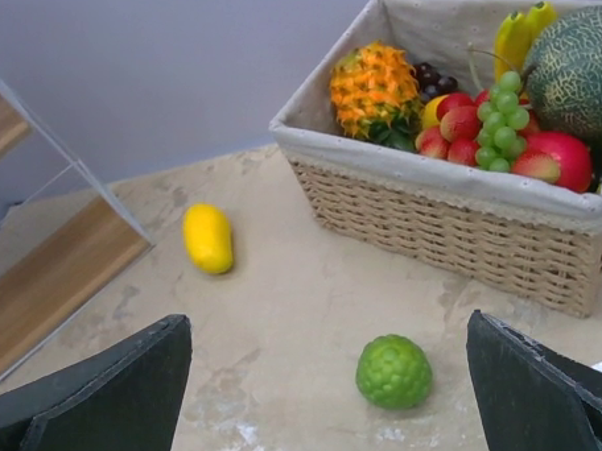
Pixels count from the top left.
greater camera distance (pixel x=466, y=265, pixel x=589, y=48) - Pixel x=466, y=265.
greater camera distance (pixel x=320, y=161, pixel x=590, y=111) - Pixel x=320, y=161.
greater camera distance (pixel x=594, y=401, pixel x=219, y=7) - Pixel x=219, y=7.
dist pixel x=594, y=401 to pixel x=590, y=111 - 451mm.
pixel x=574, y=218 depth (from camera) - 396mm.
